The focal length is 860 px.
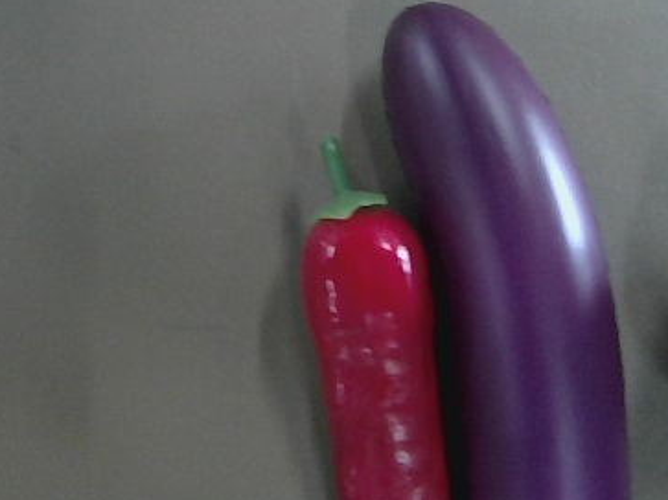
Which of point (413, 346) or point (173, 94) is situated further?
point (173, 94)

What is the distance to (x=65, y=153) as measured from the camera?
22.7 cm

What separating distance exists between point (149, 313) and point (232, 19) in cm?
8.1

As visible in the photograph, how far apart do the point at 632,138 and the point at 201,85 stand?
4.49 inches

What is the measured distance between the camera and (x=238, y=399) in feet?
0.739

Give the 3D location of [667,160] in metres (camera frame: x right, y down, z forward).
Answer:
(0.088, -0.024, 0.224)

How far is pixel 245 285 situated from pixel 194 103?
0.050 meters

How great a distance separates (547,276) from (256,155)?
0.082m

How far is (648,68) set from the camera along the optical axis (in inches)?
8.80

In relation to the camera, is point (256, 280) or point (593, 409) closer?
point (593, 409)

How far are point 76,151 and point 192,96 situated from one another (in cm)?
3.4

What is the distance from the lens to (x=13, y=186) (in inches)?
8.97

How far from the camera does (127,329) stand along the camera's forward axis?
22.7cm

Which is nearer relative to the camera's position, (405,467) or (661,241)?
(405,467)

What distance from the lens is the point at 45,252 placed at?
0.228 m

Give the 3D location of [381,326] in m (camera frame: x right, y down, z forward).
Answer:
(0.011, 0.018, 0.199)

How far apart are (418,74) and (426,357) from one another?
0.221 ft

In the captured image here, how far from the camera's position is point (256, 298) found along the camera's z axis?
8.93 inches

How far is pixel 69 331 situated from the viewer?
227 mm

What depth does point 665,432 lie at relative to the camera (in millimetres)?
228

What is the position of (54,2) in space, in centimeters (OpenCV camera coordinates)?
(-7.4, -6.6, 22.7)
